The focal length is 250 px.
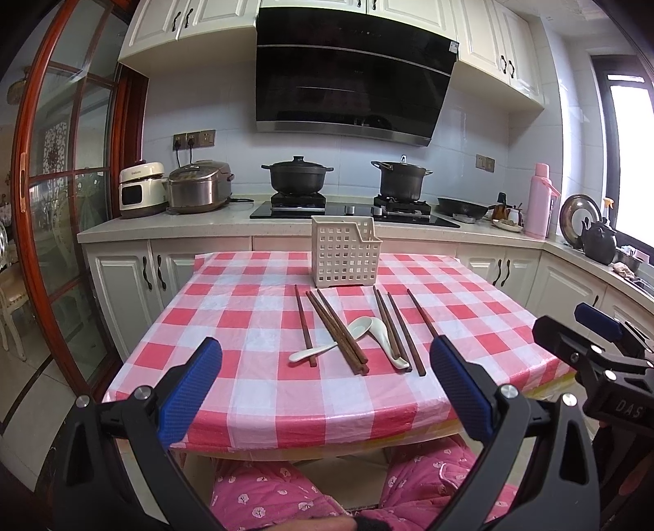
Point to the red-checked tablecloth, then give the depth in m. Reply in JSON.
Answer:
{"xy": [254, 311], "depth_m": 0.457}

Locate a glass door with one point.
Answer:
[61,204]

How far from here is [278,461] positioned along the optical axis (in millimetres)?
355

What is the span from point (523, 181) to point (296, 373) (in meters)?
1.79

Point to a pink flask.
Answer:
[540, 200]

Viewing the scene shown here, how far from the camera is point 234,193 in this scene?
4.140 feet

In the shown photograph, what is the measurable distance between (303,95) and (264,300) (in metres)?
0.97

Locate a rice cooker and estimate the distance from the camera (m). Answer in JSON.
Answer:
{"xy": [199, 186], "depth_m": 0.872}

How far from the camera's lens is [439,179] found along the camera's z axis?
4.445 feet

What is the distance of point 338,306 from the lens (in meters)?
0.49

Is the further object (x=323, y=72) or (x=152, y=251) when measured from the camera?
(x=323, y=72)

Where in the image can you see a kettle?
(599, 241)

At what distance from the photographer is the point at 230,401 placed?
10.15 inches

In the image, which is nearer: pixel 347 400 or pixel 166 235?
pixel 347 400

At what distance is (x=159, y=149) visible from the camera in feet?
3.59

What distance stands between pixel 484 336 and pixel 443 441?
0.723ft

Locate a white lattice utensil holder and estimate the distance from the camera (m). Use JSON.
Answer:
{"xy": [346, 255], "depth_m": 0.545}

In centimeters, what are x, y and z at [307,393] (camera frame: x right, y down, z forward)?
(-2.3, 15.4, 28.3)

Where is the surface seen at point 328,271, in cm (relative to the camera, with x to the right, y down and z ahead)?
(0.6, 0.6, 55.2)

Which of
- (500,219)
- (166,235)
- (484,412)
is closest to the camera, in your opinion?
(484,412)

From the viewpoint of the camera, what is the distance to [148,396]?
6.4 centimetres

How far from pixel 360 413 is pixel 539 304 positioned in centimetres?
131.9

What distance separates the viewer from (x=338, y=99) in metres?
0.98
